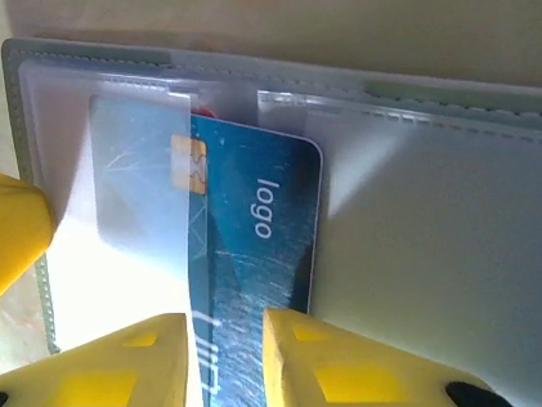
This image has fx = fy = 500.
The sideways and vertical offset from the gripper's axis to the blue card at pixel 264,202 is 7mm right and 24mm up.
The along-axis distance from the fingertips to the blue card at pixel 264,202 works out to 8mm.
